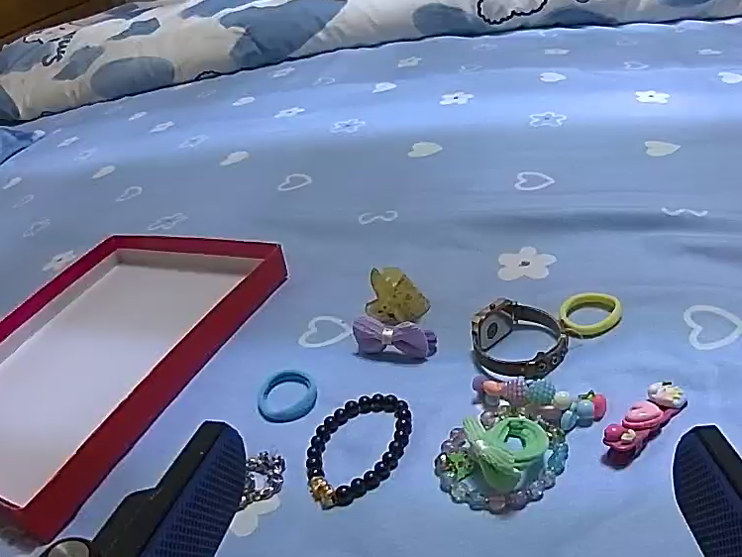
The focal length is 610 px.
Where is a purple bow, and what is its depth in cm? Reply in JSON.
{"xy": [372, 336], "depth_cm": 36.1}
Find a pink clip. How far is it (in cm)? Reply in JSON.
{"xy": [648, 416], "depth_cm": 27.7}
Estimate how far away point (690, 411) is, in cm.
28.8
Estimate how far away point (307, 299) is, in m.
0.439
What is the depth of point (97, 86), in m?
1.154
